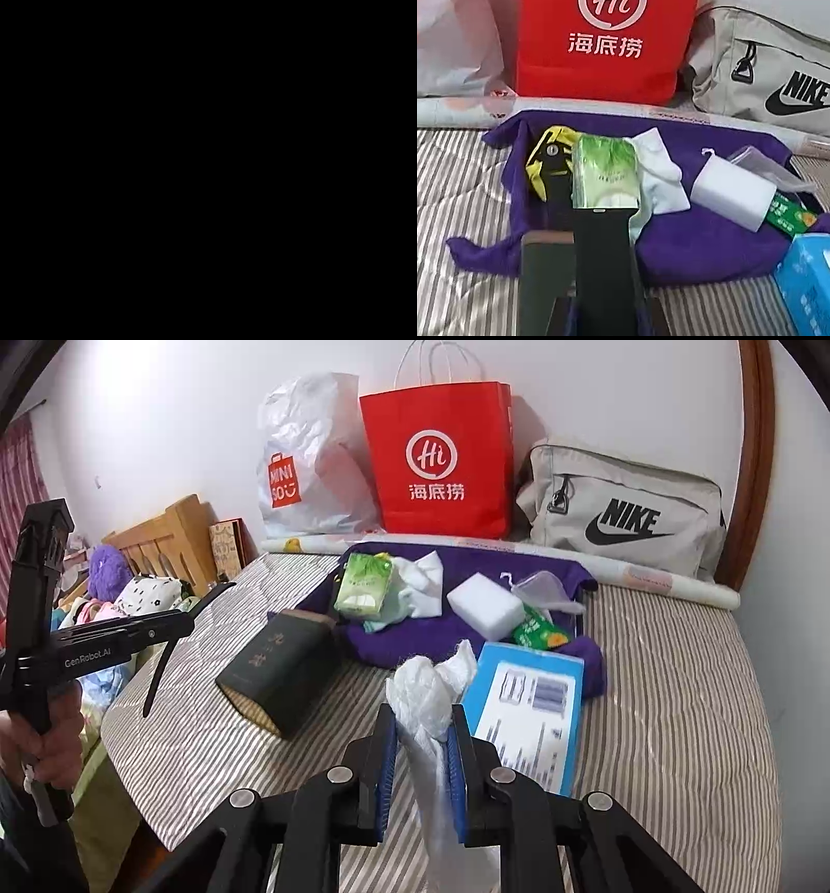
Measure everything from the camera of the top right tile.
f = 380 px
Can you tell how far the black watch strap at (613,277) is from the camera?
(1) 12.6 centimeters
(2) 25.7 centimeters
(1) 12.6 centimeters
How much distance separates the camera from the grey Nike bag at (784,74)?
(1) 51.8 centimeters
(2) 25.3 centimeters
(1) 51.8 centimeters
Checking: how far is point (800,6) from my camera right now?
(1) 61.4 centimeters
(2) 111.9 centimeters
(1) 61.4 centimeters
